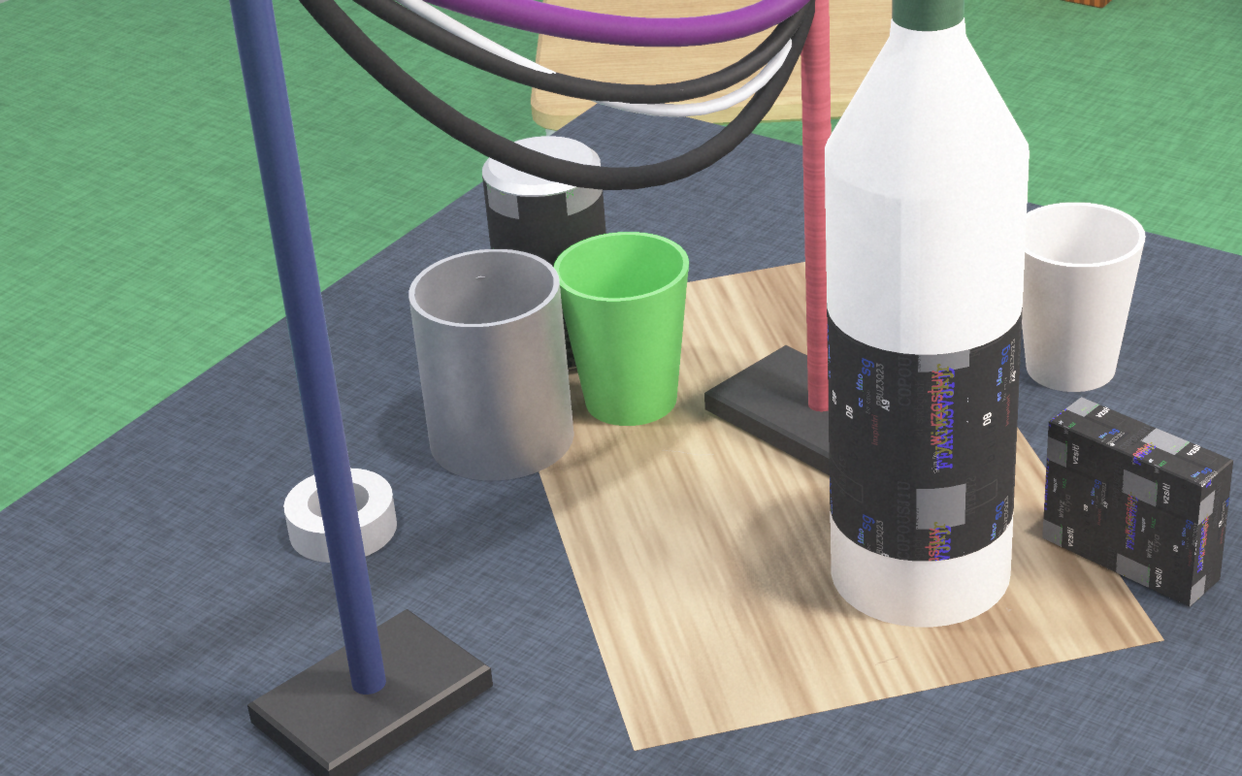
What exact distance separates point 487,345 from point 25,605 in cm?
26.8

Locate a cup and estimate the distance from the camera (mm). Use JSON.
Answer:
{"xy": [1077, 296], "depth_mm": 1138}

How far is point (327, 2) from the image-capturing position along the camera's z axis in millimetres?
825

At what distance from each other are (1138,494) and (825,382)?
0.20 m

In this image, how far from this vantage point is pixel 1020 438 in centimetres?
114.7

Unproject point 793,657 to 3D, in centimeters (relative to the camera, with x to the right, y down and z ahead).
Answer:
(8.1, 12.7, 101.2)

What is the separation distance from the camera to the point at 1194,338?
47.94 inches

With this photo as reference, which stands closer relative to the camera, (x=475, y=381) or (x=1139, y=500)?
(x=1139, y=500)

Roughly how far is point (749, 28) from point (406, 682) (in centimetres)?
34.3

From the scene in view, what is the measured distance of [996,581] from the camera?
102.7cm

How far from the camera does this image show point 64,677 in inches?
40.77

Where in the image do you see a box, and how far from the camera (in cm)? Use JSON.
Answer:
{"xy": [1136, 500], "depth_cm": 101.6}

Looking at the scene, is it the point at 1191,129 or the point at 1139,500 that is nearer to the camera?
the point at 1139,500

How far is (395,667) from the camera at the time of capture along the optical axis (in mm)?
1002

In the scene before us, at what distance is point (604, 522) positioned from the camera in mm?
1110

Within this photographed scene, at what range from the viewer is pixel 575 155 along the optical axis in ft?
3.90

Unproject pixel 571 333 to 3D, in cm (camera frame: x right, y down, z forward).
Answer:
(-2.6, -3.0, 115.9)

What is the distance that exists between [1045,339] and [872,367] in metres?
0.24

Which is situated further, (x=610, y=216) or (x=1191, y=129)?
(x=1191, y=129)
